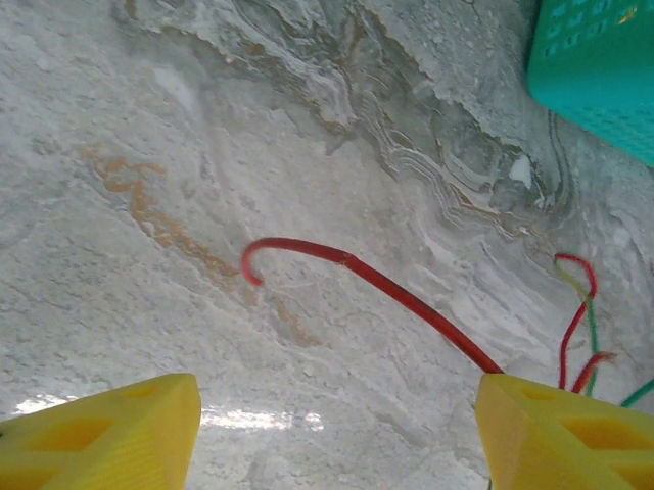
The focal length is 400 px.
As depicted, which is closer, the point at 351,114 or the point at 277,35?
the point at 277,35

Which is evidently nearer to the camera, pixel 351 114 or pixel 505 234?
pixel 351 114

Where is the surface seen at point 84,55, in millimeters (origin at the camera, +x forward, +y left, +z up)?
(133, 83, 64)

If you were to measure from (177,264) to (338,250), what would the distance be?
7.2 cm

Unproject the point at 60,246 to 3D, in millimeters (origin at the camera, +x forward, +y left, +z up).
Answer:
(137, 94, 0)

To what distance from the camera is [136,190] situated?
14.6 cm

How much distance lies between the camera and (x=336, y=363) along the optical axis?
0.197 metres

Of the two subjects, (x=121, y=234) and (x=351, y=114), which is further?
(x=351, y=114)

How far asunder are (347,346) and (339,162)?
90mm

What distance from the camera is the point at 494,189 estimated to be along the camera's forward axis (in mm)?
235

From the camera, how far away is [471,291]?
0.237 m

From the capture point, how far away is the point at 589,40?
19.8 cm

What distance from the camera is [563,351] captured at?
0.955ft

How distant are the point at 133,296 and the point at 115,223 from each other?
2.8 centimetres

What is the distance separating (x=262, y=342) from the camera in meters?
0.177

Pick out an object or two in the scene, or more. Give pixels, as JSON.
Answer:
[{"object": "red strand", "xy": [388, 291]}]

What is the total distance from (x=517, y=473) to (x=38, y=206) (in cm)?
15.5

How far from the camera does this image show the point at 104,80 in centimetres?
13.7
